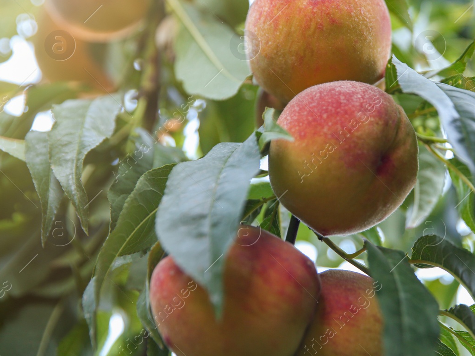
the ripe peach @ x=344, y=157 aperture needed: 7.0 centimetres
the ripe peach @ x=344, y=157 depth estimate: 35.6 centimetres
